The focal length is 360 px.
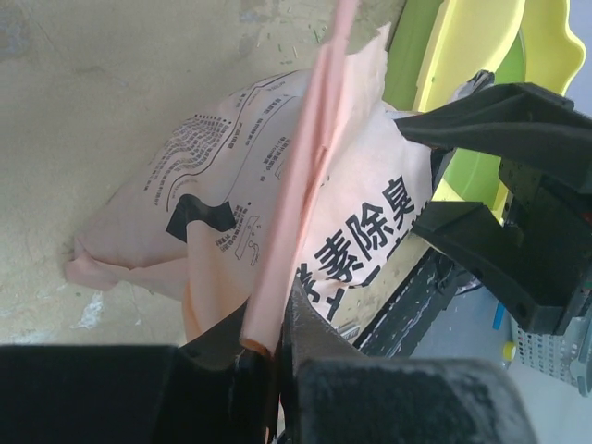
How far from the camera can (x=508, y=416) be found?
0.104 ft

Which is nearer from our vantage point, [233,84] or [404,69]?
[233,84]

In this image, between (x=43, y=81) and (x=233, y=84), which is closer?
(x=43, y=81)

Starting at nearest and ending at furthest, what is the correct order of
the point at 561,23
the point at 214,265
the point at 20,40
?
the point at 214,265 → the point at 20,40 → the point at 561,23

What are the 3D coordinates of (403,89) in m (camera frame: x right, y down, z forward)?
(0.112, -0.147, 0.388)

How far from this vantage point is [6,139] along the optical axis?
0.205 m

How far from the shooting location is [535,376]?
0.978 metres

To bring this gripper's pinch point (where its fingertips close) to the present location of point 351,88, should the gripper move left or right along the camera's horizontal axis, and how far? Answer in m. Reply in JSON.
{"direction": "right", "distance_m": 0.028}

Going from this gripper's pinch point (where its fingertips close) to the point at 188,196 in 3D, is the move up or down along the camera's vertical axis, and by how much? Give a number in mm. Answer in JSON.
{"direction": "up", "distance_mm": 39}

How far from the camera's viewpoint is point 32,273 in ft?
0.724

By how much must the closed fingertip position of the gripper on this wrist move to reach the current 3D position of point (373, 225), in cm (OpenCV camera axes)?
(4.2, -2.5, 2.2)

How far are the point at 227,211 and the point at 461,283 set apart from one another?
625 millimetres

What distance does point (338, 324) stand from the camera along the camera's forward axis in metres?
0.442

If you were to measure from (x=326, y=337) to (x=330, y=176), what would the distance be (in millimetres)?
85

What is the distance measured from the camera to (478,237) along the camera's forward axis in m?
0.215

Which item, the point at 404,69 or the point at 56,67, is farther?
the point at 404,69

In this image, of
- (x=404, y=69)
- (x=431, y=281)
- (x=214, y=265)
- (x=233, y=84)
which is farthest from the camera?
(x=431, y=281)

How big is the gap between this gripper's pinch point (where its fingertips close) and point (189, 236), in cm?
4.9

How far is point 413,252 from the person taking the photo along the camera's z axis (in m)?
0.550

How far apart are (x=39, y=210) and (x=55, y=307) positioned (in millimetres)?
64

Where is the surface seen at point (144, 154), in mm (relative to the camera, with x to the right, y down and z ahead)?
(-113, -51, 259)

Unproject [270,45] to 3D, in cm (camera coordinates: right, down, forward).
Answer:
(-2.7, -16.3, 32.5)

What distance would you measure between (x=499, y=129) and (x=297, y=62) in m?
0.233

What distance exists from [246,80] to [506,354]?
3.200ft

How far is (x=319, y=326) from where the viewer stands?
96mm

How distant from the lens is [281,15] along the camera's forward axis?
0.329m

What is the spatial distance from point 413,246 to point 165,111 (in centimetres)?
41.6
